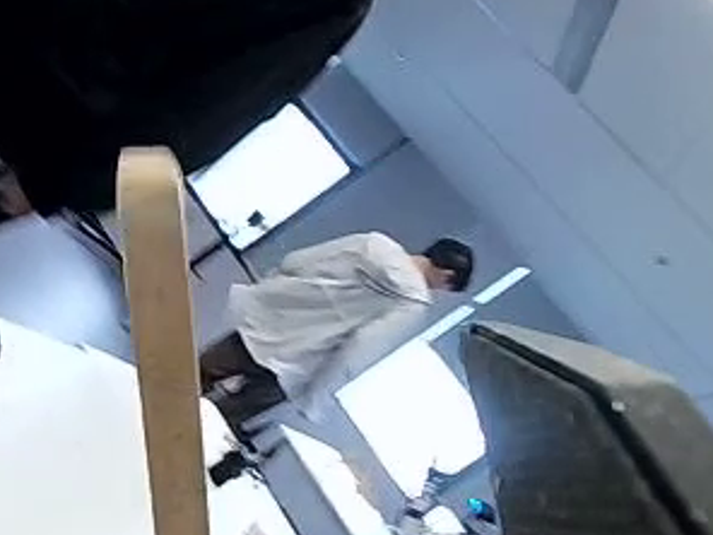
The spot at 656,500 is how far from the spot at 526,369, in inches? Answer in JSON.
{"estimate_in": 0.8}
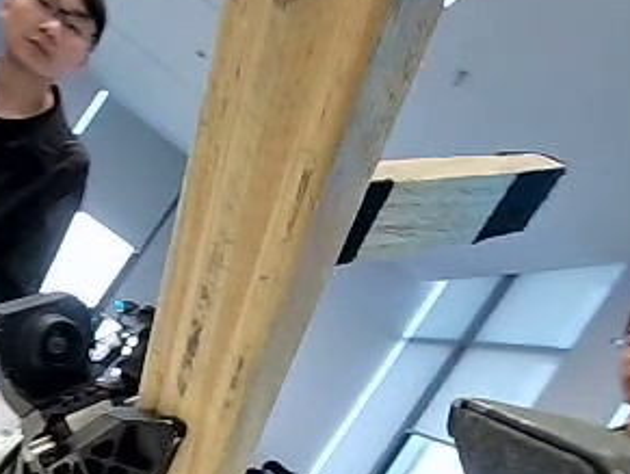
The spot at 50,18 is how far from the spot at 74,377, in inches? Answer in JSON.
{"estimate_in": 37.8}
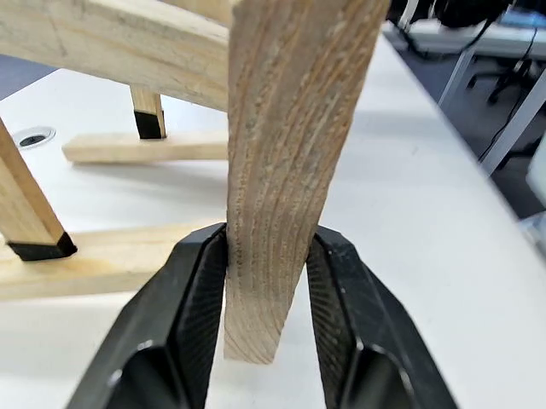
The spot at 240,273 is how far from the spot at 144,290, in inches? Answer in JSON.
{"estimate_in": 1.3}
